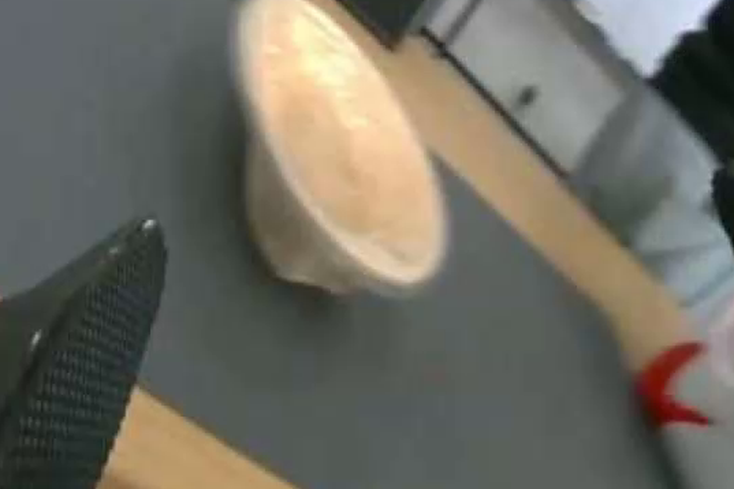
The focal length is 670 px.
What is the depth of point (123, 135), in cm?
36.1
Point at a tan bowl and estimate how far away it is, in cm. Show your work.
Location: (346, 200)
Edges: (331, 19), (352, 288)
Span in pixels = sqrt((352 - 331)^2 + (288 - 19)^2) = 270 px
Physical span: about 18.0 cm
Distance from the camera = focal length * physical span / span in pixels = 670 * 18.0 / 270 = 44.7 cm
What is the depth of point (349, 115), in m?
0.481
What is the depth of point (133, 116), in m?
0.376
